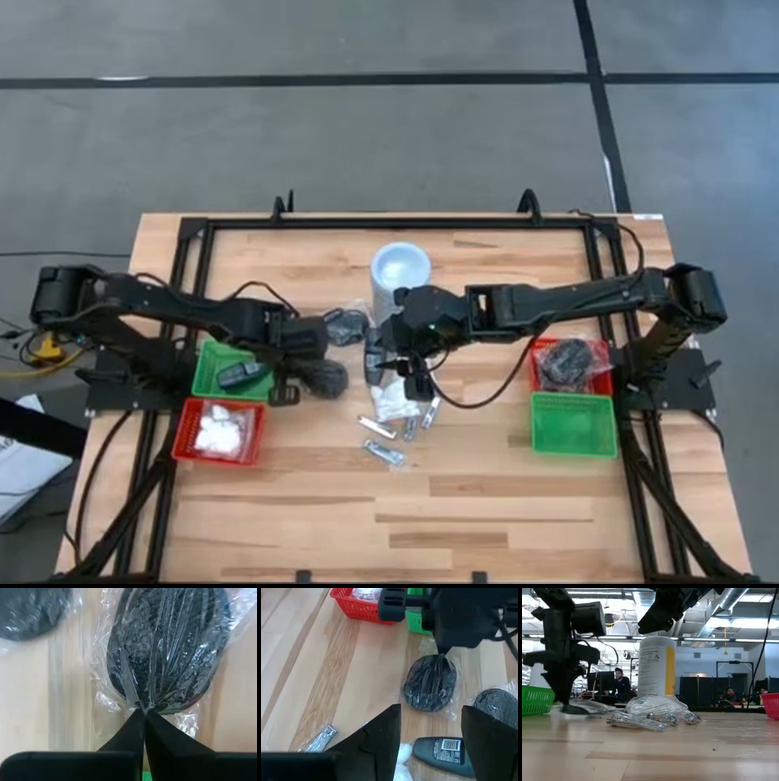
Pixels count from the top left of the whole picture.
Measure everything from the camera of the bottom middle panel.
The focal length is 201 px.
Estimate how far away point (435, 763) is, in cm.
24.6
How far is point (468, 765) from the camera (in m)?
0.234
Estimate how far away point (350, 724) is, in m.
0.284
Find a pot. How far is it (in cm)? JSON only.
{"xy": [430, 683], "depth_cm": 28.9}
